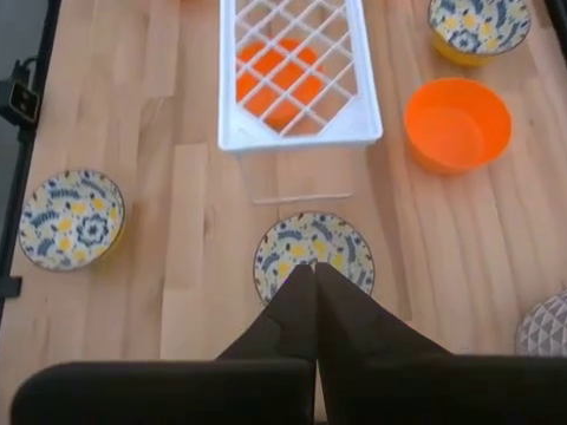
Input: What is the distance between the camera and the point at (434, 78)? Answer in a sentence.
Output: The point at (434, 78) is at a depth of 20.2 in.
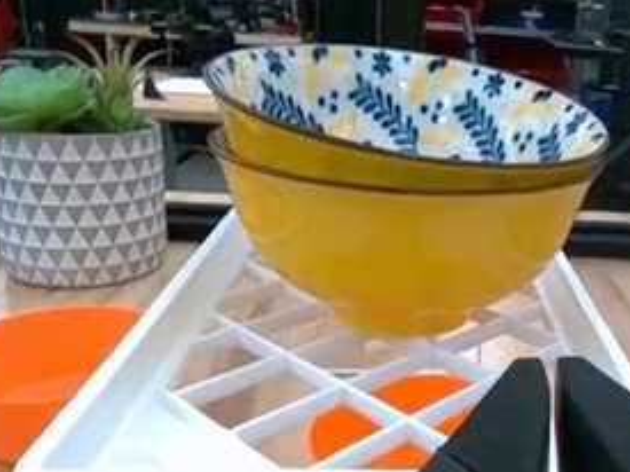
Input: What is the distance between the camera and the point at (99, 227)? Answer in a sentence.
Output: The point at (99, 227) is at a depth of 26.0 in.
